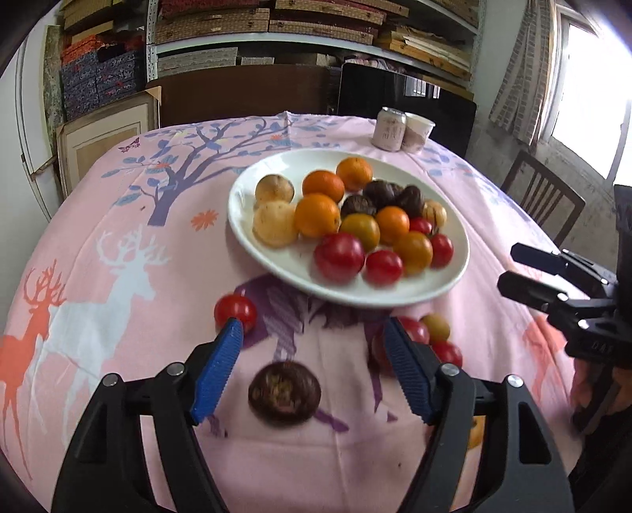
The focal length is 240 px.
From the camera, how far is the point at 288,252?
0.705ft

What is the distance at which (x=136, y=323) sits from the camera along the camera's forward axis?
0.152 metres

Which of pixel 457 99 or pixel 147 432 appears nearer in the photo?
pixel 147 432

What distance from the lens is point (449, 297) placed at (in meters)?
0.209

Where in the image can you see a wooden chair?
(541, 197)

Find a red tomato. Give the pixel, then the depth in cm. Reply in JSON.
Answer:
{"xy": [235, 311], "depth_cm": 15.2}

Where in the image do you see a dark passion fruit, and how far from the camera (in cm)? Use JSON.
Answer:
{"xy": [284, 393], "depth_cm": 12.2}

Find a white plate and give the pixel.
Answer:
(253, 245)

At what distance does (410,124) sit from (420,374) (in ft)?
1.717

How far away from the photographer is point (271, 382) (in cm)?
12.6

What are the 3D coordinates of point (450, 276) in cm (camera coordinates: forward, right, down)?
(19.3, 12.4, 1.5)

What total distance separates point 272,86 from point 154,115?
576 mm

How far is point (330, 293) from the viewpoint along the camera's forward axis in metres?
0.156

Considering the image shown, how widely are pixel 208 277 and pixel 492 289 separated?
0.295 meters

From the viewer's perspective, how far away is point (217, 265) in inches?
8.11

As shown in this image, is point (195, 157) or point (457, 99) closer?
point (195, 157)

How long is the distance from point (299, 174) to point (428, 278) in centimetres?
20.3

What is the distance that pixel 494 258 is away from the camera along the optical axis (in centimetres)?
25.5

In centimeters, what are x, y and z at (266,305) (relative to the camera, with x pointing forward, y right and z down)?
(18.5, -3.6, 3.5)

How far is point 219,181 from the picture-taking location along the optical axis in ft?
0.987

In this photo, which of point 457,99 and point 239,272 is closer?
point 239,272
